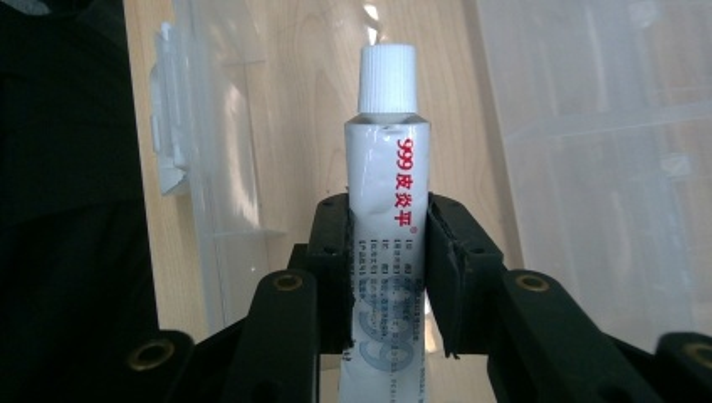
* **farther target (the surface at (556, 20), the white ointment tube at (387, 202)):** the surface at (556, 20)
* **which farther the surface at (346, 336) vs the surface at (29, 261):** the surface at (29, 261)
* **depth of the surface at (335, 37):** 25 cm
